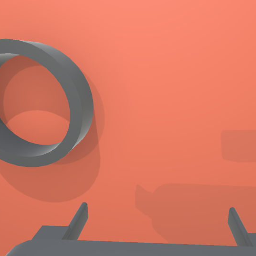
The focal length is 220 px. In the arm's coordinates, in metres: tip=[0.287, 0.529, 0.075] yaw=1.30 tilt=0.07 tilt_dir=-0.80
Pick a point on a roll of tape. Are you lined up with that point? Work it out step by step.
Roll of tape: pixel (73, 90)
Spot straight below the gripper: (161, 166)
Gap right in the picture ≈ -0.061 m
Gap up in the picture ≈ 0.068 m
Picture right, in the arm's axes = (cos(yaw), sin(yaw)) = (cos(1.30), sin(1.30)) = (0.267, 0.964)
Picture up, in the arm's axes = (-sin(yaw), cos(yaw)) = (-0.964, 0.267)
Move = gap right × picture right + gap up × picture up = -0.061 × (0.267, 0.964) + 0.068 × (-0.964, 0.267) = (-0.082, -0.041) m
Goal = tip + move = (0.287, 0.529) + (-0.082, -0.041) = (0.205, 0.488) m
Distance to move = √((-0.082)² + (-0.041)²) = 0.092 m
Lined up (within 0.02 m)? 0.092 ≥ 0.02, so no
